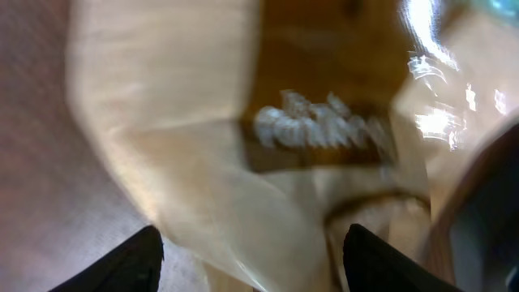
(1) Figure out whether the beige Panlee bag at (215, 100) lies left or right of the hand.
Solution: Left.
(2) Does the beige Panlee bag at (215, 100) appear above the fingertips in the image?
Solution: Yes.
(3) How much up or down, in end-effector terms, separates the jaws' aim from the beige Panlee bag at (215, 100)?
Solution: 0.042 m up.
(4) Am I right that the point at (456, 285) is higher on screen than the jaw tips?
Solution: No.
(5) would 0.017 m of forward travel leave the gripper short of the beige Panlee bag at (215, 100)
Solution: Yes.
